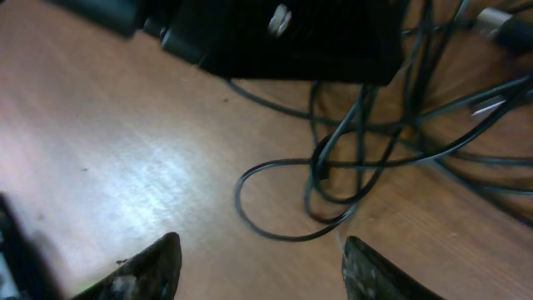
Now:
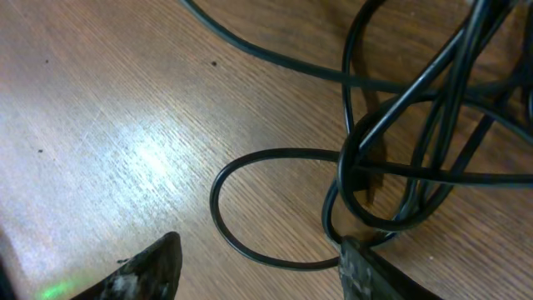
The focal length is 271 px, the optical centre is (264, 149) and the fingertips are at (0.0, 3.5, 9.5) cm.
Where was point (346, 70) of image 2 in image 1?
[312, 114]
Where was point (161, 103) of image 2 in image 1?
[186, 130]
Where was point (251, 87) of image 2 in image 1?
[253, 116]
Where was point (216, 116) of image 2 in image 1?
[228, 137]
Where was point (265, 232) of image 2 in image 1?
[265, 214]
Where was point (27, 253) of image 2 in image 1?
[72, 254]
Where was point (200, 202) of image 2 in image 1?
[219, 199]
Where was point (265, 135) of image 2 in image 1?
[263, 150]
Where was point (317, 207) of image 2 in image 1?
[299, 194]
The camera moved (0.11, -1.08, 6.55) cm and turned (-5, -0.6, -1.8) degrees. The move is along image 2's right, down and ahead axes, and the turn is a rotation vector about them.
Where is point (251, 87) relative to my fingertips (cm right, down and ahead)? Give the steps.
Match in image 1: (253, 116)
Lens distortion: small
Without the rotation = (253, 116) rotated by (5, 0.6, 1.8) degrees = (257, 91)
Parallax in x = 257 − 251 = 6 px, too small to triangulate
Depth ≈ 14.5 cm
Right of the camera = (x − centre x) × depth / focal length = (251 − 264) × 14.5 / 271 = -0.7 cm
Down from the camera = (y − centre y) × depth / focal length = (87 − 149) × 14.5 / 271 = -3.3 cm
Offset = (right, down, depth) − fingertips = (-0.7, -3.3, 14.5) − (0.0, 3.5, 9.5) = (-0.7, -6.8, 5.0) cm
Between the fingers? no
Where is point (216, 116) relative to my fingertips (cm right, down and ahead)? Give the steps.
Match in image 1: (228, 137)
Lens distortion: small
Without the rotation = (228, 137) rotated by (5, 0.6, 1.8) degrees = (231, 112)
Parallax in x = 231 − 216 = 15 px
Pixels from centre = 231 − 264 = -33 px
Depth = (focal length × move right − pixels from centre × move ahead) / parallax = (271 × 0.11 − (-33) × 6.55) / 15 = (29.81 − (-216.15)) / 15 = 245.96 / 15 = 16.4 cm
Right of the camera = (x − centre x) × depth / focal length = (216 − 264) × 16.4 / 271 = -2.9 cm
Down from the camera = (y − centre y) × depth / focal length = (116 − 149) × 16.4 / 271 = -2.0 cm
Offset = (right, down, depth) − fingertips = (-2.9, -2.0, 16.4) − (0.0, 3.5, 9.5) = (-2.9, -5.5, 6.9) cm
Between the fingers? no
